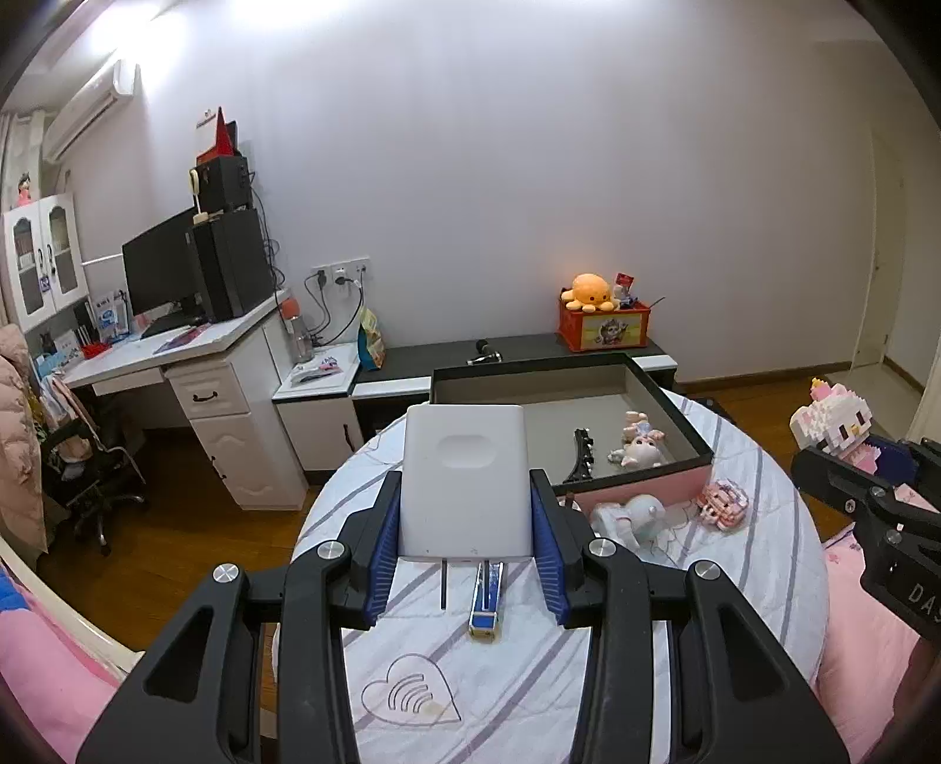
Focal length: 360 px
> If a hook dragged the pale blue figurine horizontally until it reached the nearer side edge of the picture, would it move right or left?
Right.
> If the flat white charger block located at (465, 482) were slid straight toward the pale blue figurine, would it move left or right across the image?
Right.
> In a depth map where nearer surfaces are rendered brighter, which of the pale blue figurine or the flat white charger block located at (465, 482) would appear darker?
The pale blue figurine.
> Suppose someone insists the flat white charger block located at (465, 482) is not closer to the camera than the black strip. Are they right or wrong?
Wrong.
